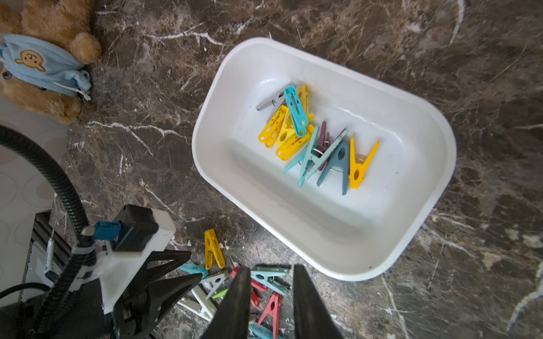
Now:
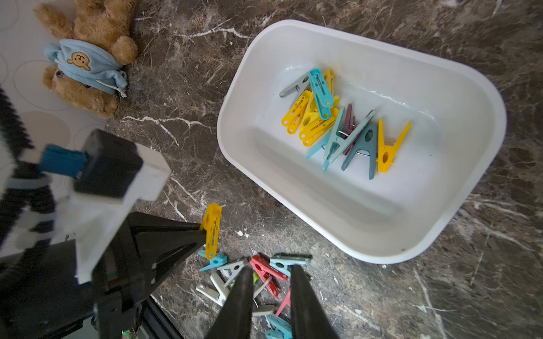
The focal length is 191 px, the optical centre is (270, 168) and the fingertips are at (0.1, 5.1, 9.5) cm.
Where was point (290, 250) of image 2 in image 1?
[269, 261]
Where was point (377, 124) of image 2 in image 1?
[349, 142]
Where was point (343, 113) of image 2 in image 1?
[318, 130]
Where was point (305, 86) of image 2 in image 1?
[281, 101]
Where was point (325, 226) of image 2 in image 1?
[298, 243]
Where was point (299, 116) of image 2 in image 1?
[276, 131]
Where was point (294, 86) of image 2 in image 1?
[271, 100]
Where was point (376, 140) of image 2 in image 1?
[348, 158]
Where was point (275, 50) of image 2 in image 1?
[250, 65]
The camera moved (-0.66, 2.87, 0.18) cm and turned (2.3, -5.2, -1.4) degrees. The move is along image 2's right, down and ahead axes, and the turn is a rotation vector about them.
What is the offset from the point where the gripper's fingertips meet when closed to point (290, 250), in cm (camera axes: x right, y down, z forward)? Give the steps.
Match in image 1: (269, 261)
Lens distortion: small
Without the rotation = (269, 261) rotated by (-2.3, 5.2, 1.4) degrees = (284, 271)
Shift in y = 271 − 250 = 21 px
Pixels from centre = 271 − 168 = 103 px
Depth = (focal length × move down − pixels from centre × move ahead) ÷ shift = (191 × 2.87 − 103 × 0.18) ÷ 21 = (548.17 − 18.54) ÷ 21 = 529.63 ÷ 21 = 25.2 cm
Right of the camera ≈ 2.6 cm
Down from the camera ≈ 10.1 cm
From the fingertips = (right, down, depth) − fingertips = (2.6, 10.1, 25.2) − (0.1, 5.1, 9.5) = (2.5, 5.0, 15.7) cm
Between the fingers? no
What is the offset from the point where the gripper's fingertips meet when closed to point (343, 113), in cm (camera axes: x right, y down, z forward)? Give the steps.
Match in image 1: (318, 130)
Lens distortion: small
Without the rotation = (318, 130) rotated by (-2.3, 5.2, 1.4) degrees = (337, 138)
Shift in y = 138 − 113 = 25 px
Pixels from centre = 138 − 168 = -30 px
Depth = (focal length × move down − pixels from centre × move ahead) ÷ shift = (191 × 2.87 − (-30) × 0.18) ÷ 25 = (548.17 − (-5.4)) ÷ 25 = 553.57 ÷ 25 = 22.1 cm
Right of the camera ≈ 8.5 cm
Down from the camera ≈ -5.9 cm
From the fingertips = (right, down, depth) − fingertips = (8.5, -5.9, 22.1) − (0.1, 5.1, 9.5) = (8.4, -11.0, 12.6) cm
Between the fingers? no
